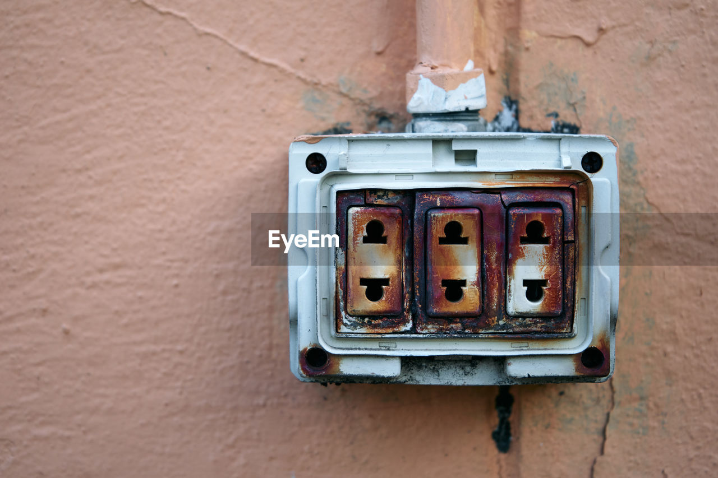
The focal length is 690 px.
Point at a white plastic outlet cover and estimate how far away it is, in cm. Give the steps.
Location: (451, 173)
Endpoints: (288, 259), (615, 256)
Size in pixels = √((615 - 288)² + (259 - 256)²) = 327 px
True size ≈ 10.4 cm
Depth = focal length × true size / size in pixels = 690 × 10.4 / 327 = 21.9 cm
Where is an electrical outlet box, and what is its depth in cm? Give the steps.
Location: (454, 259)
Endpoints: (290, 262), (617, 256)
Size in pixels = √((617 - 290)² + (262 - 256)²) = 327 px
True size ≈ 10.4 cm
Depth = focal length × true size / size in pixels = 690 × 10.4 / 327 = 21.9 cm
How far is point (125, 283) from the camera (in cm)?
25.4
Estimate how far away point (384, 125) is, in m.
0.258
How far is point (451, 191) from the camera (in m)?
0.217
